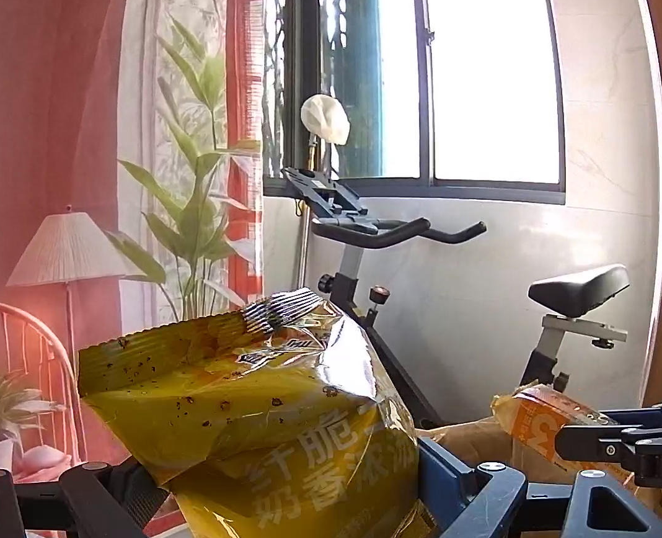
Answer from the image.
Query: Which is nearest the camera out of the spot at [27, 31] and the spot at [238, 150]?
Result: spot at [27, 31]
Query: Work out whether the spot at [26, 175] or the spot at [478, 109] is the more distant one.
Result: spot at [478, 109]
Query: How far off is the spot at [331, 83] from whoever took this picture? Give it in centimetres. Round it.
Result: 177
